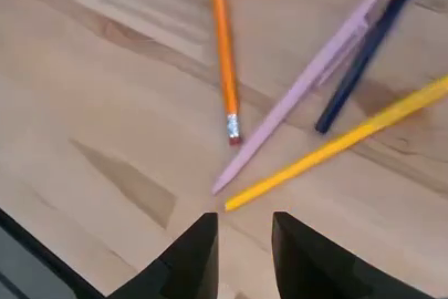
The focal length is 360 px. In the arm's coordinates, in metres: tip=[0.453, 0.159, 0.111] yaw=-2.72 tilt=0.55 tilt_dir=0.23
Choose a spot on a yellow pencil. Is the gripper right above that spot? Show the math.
Yellow pencil: pixel (364, 132)
Going straight down, the gripper lands at: (336, 156)
Offset right in the image ≈ 0.013 m
Offset up in the image ≈ 0.015 m
Image right, in the arm's axes = (cos(yaw), sin(yaw)) = (cos(-2.72), sin(-2.72)) = (-0.912, -0.409)
Image up, in the arm's axes = (-sin(yaw), cos(yaw)) = (0.409, -0.912)
Move = offset right * image right + offset up * image up = 0.013 * (-0.912, -0.409) + 0.015 * (0.409, -0.912) = (-0.006, -0.019) m
New position = tip + move = (0.453, 0.159) + (-0.006, -0.019) = (0.447, 0.140) m
Distance to move = sqrt((-0.006)^2 + (-0.019)^2) = 0.01992 m
Lined up (within 0.02 m)? 0.01992 < 0.02, so yes
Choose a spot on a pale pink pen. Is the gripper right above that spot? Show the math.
Pale pink pen: pixel (299, 91)
Going straight down, the gripper lands at: (336, 156)
Offset right in the image ≈ -0.023 m
Offset up in the image ≈ 0.034 m
Image right, in the arm's axes = (cos(yaw), sin(yaw)) = (cos(-2.72), sin(-2.72)) = (-0.912, -0.409)
Image up, in the arm's axes = (-sin(yaw), cos(yaw)) = (0.409, -0.912)
Move = offset right * image right + offset up * image up = -0.023 * (-0.912, -0.409) + 0.034 * (0.409, -0.912) = (0.035, -0.022) m
New position = tip + move = (0.453, 0.159) + (0.035, -0.022) = (0.488, 0.137) m
Distance to move = sqrt(0.035^2 + (-0.022)^2) = 0.041 m
Lined up (within 0.02 m)? 0.041 >= 0.02, so no
